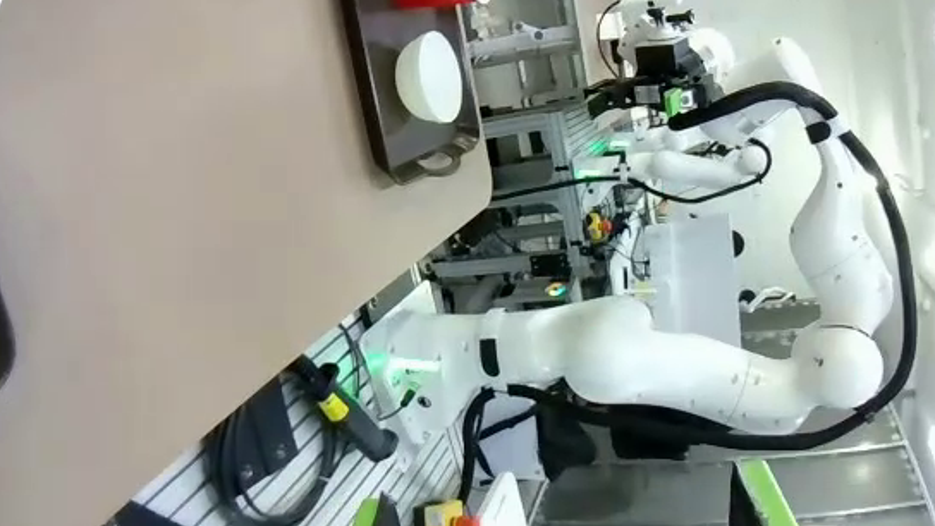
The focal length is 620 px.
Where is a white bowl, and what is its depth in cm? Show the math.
Pixel: (428, 74)
Opposite edges: (428, 33), (428, 121)
Span in the image = 121 − 33 = 88 px
Physical span ≈ 11.1 cm
Distance = focal length × physical span ÷ span in the image = 620 × 11.1 ÷ 88 = 78.2 cm
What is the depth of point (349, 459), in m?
0.820
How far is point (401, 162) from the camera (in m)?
0.743
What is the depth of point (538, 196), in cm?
255.8
